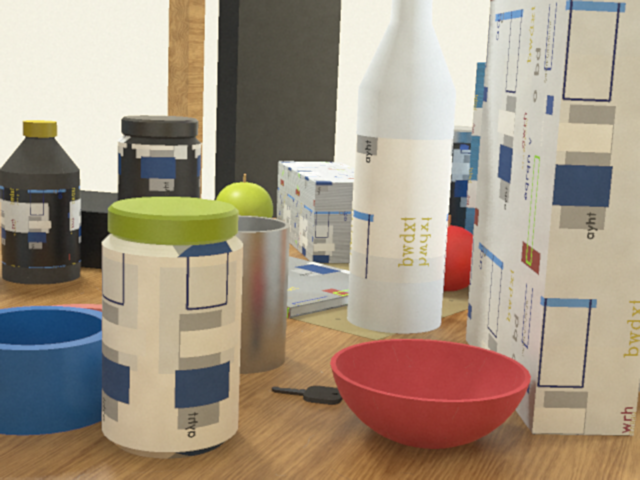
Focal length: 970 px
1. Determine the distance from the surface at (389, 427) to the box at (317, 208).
19.3 in.
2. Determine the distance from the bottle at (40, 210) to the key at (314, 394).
14.5 in.
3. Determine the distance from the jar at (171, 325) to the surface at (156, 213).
2.2 in.
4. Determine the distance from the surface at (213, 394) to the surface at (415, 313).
11.1 in.
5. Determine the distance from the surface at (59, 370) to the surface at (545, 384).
10.7 in.
